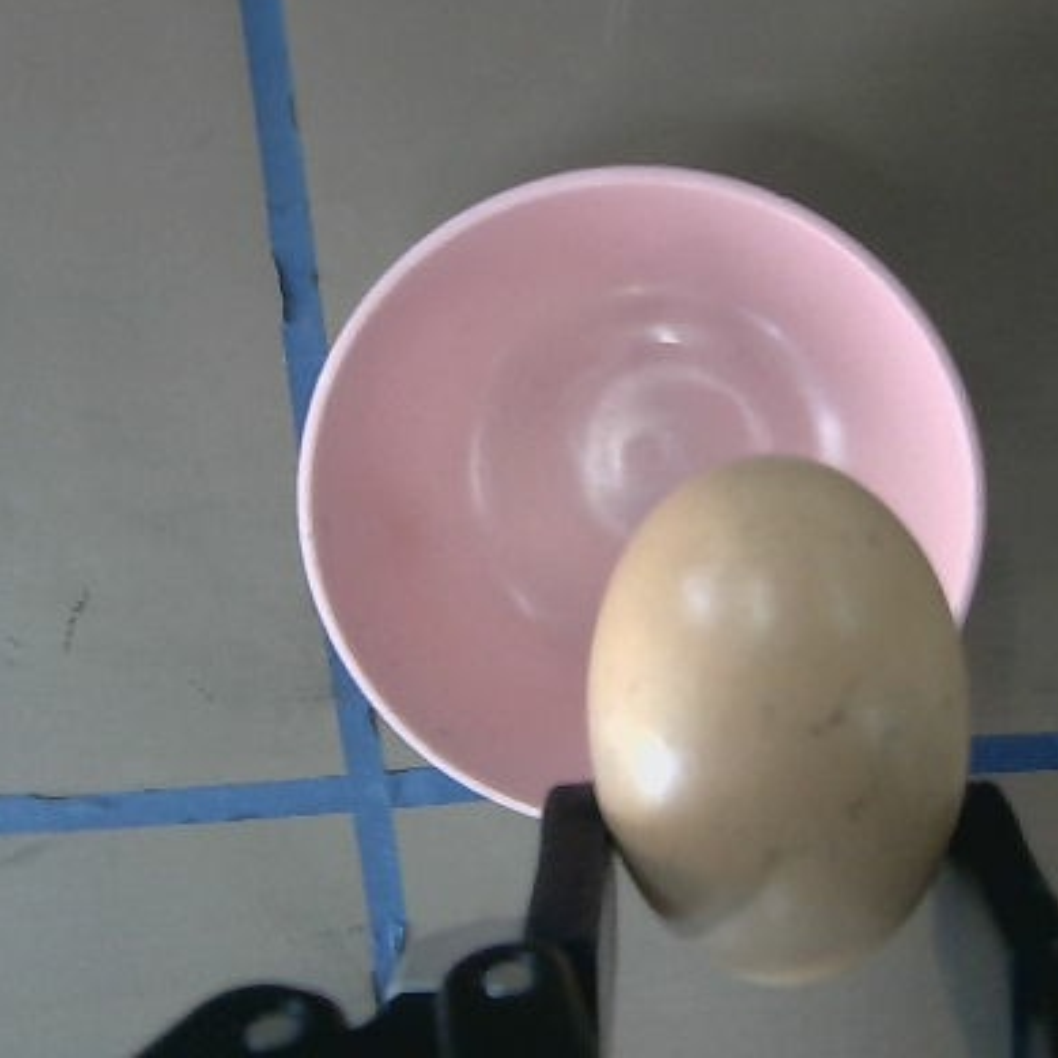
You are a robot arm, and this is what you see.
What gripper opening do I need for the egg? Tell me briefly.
A grasp on the egg requires a jaw opening of about 45 millimeters.
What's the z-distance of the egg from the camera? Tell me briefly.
Along the camera's viewing axis, the egg is 139 millimeters out.
